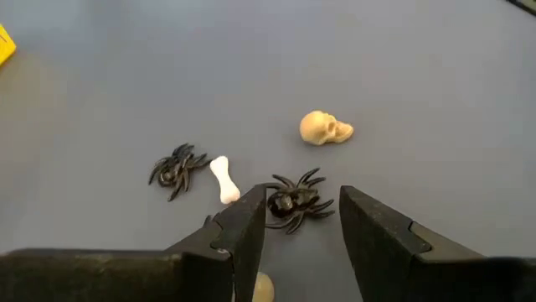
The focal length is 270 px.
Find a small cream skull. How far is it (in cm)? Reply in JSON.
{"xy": [322, 130], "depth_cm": 12.8}
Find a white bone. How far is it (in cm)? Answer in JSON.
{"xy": [229, 192], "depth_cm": 12.6}
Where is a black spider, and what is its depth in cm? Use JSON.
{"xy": [173, 167], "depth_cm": 14.1}
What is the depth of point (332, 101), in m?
0.151
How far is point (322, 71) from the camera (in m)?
0.166
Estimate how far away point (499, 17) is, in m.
0.167
